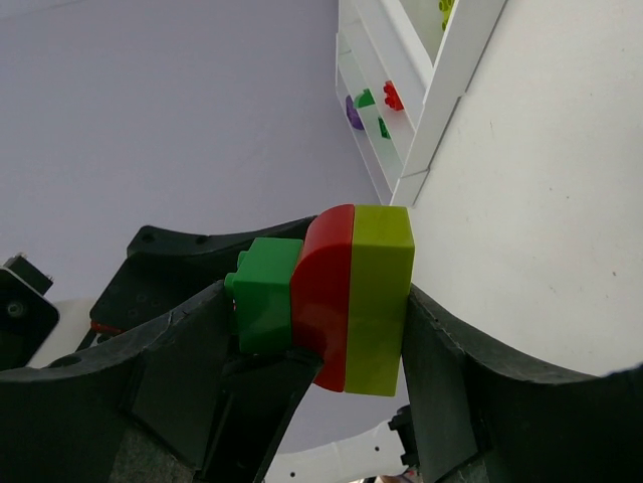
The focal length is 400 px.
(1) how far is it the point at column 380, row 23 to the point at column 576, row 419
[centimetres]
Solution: It comes to 55.5 cm.
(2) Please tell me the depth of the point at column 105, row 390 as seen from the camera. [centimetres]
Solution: I'd say 6.5 cm.
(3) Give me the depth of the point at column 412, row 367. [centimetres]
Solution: Its depth is about 12.1 cm.
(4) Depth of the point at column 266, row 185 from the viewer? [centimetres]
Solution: Looks like 75.3 cm.
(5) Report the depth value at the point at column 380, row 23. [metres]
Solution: 0.510 m from the camera.
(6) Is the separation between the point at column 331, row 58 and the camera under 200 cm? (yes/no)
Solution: yes
